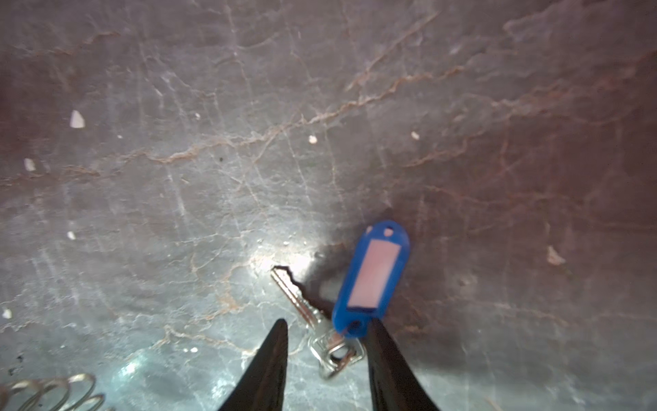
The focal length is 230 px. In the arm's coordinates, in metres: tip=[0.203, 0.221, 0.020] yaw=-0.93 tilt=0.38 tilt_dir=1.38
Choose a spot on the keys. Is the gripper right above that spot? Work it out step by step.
Keys: at (374, 278)
Going straight down, the gripper lands at: (329, 323)
Error right in the image ≈ 0.018 m
Error up in the image ≈ 0.022 m
Image right, in the arm's axes = (cos(yaw), sin(yaw)) = (cos(-0.93), sin(-0.93)) = (0.598, -0.802)
Image up, in the arm's axes = (-sin(yaw), cos(yaw)) = (0.802, 0.598)
Move = error right · image right + error up · image up = 0.018 · (0.598, -0.802) + 0.022 · (0.802, 0.598) = (0.028, -0.001) m
Target = tip + move = (0.203, 0.221) + (0.028, -0.001) = (0.231, 0.220) m
Distance to move = √(0.028² + (-0.001)²) = 0.028 m
Lined up (within 0.02 m)? 0.028 ≥ 0.02, so no
